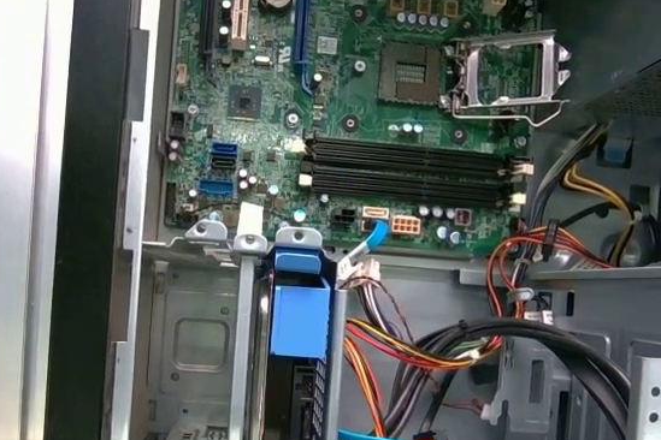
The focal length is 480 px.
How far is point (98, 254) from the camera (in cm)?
16.1
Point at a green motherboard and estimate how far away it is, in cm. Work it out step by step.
Pixel: (306, 94)
Edges: (172, 106), (526, 127)
Apparent span = sqrt((526 - 172)**2 + (127 - 106)**2) = 355 px
Actual span ~ 24.8 cm
Distance from the camera = focal length * actual span / apparent span = 480 * 24.8 / 355 = 33.5 cm
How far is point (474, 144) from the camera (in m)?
0.333
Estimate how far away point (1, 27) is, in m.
0.330
